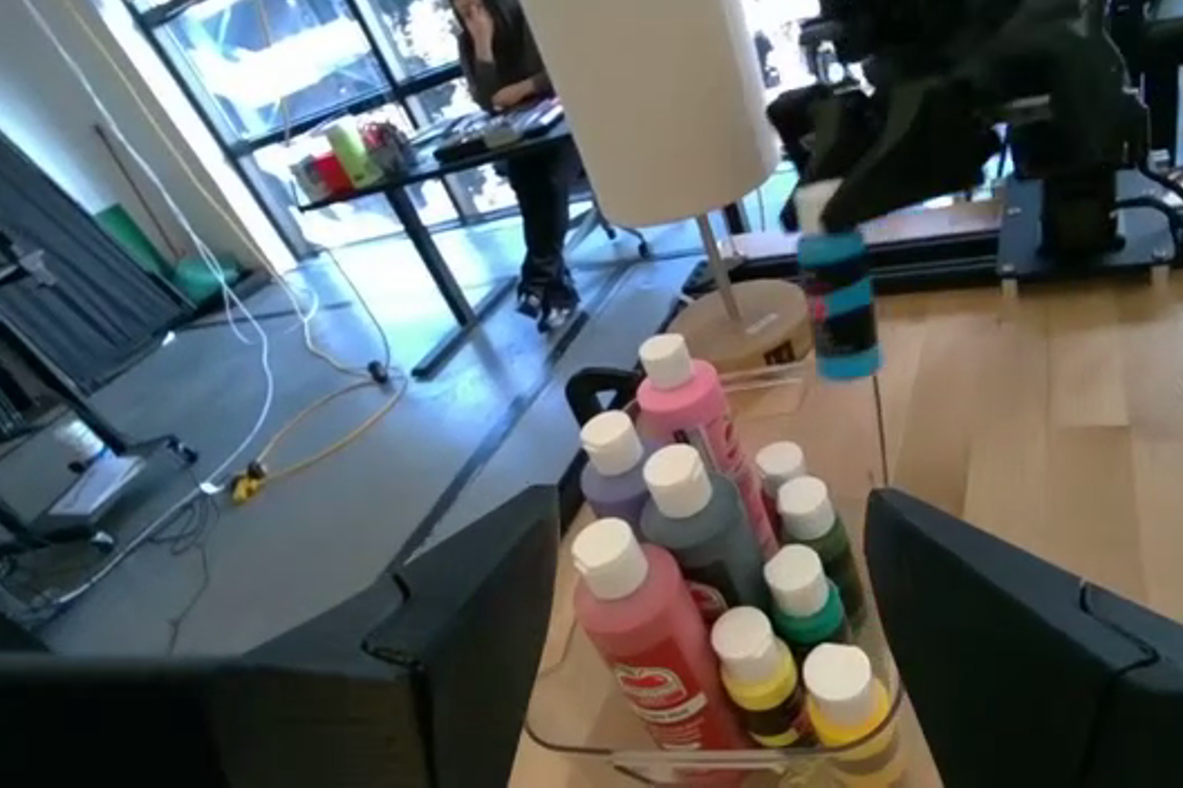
Operator: How wide must the gripper open to fit around the white cap near x=608, y=556?
Robot: 2.7cm.
Operator: The small blue bottle near x=832, y=263 or the pink bottle near x=639, y=616, farther from camera?
Robot: The small blue bottle.
Operator: If I drew a straight line from the white cap near x=608, y=556 to the small blue bottle near x=832, y=263, how long would it be?
Robot: 17.6cm.
Operator: What's the distance from my viewpoint to the white cap near x=608, y=556?
Robot: 29.8cm.
